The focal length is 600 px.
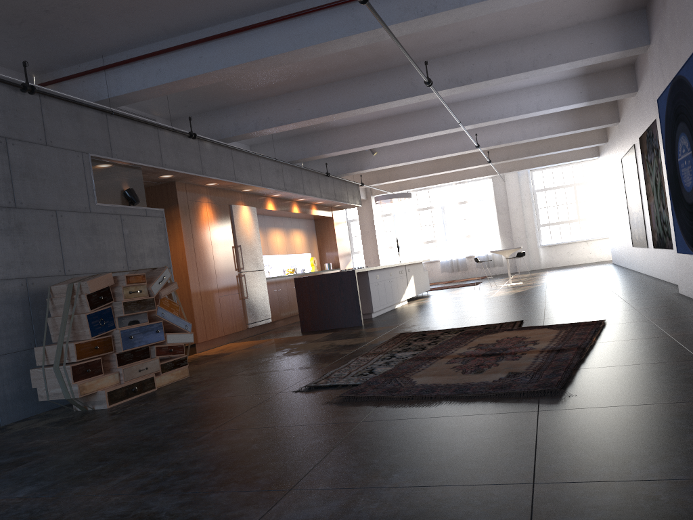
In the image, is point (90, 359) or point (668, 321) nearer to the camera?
point (90, 359)

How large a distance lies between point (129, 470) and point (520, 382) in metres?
2.58

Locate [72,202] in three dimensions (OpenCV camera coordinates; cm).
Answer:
(-331, -77, 660)

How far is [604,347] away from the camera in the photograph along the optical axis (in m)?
5.24

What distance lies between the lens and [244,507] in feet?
8.69

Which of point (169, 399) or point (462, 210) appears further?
point (462, 210)

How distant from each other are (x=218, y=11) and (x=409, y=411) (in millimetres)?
4966

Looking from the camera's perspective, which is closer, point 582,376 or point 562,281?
point 582,376

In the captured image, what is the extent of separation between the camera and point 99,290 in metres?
5.88

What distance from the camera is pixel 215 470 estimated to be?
324 centimetres

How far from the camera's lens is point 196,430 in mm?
4240

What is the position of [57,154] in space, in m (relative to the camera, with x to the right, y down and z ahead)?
(-3.41, -1.29, 6.50)

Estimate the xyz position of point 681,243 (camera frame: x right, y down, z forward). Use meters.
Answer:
(4.09, -0.39, 7.92)

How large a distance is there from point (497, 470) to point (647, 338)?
3.29m

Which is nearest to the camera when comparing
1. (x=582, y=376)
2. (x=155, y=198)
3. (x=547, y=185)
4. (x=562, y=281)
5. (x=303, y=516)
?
(x=303, y=516)

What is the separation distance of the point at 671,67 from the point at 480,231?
15.8 meters

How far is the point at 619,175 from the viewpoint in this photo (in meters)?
15.0

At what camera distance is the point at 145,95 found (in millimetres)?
7457

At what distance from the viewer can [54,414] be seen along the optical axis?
571 centimetres

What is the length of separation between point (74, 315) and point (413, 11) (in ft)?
14.9

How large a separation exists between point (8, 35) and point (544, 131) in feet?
36.6

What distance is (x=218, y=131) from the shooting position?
1017 centimetres

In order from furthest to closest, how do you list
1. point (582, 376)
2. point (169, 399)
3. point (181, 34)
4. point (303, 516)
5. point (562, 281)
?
point (562, 281) → point (181, 34) → point (169, 399) → point (582, 376) → point (303, 516)
